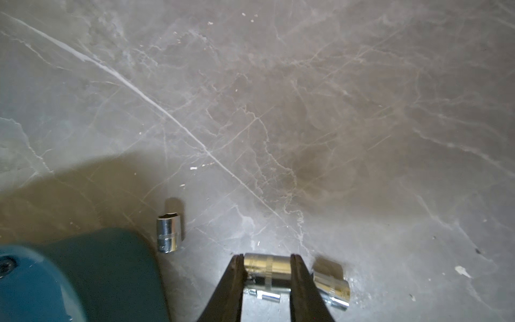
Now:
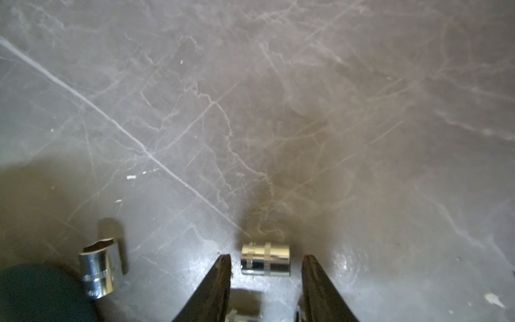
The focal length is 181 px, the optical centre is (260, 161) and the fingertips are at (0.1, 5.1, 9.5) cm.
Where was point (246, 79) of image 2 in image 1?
[280, 103]
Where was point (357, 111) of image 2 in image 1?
[357, 127]
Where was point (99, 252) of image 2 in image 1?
[169, 220]
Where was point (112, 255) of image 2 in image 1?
[176, 224]
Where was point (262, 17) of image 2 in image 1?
[293, 63]
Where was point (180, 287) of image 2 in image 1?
[222, 252]
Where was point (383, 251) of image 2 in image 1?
[377, 230]
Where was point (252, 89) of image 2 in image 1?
[284, 110]
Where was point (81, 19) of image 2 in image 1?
[170, 60]
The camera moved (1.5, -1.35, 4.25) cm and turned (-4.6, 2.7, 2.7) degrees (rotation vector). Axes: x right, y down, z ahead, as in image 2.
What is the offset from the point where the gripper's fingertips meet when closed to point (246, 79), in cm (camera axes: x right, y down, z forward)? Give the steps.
Match in image 1: (280, 103)
Lens distortion: small
Without the rotation = (280, 103) rotated by (4.6, -2.7, -2.7) degrees = (269, 86)
Disparity in x = 269 - 246 = 23 px
Pixels from centre = 269 - 260 = 9 px
Depth = (focal length × move right - pixels from centre × move ahead) / disparity = (181 × 1.5 - 9 × 4.25) / 23 = (271.5 - 38.25) / 23 = 233.25 / 23 = 10.1 cm
Right of the camera ≈ -0.8 cm
Down from the camera ≈ -4.3 cm
Offset = (right, down, depth) - fingertips = (-0.8, -4.3, 10.1) - (0.1, 5.1, 9.5) = (-0.9, -9.4, 0.6) cm
Between the fingers? no
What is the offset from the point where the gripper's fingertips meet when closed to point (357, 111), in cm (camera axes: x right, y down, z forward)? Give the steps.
Match in image 1: (357, 127)
Lens distortion: small, but non-square pixels can throw off triangulation
Depth by eye ≈ 9.5 cm
Right of the camera ≈ 5.0 cm
Down from the camera ≈ -2.4 cm
Offset = (right, down, depth) - fingertips = (5.0, -2.4, 9.5) - (0.1, 5.1, 9.5) = (4.9, -7.5, 0.0) cm
Between the fingers? no
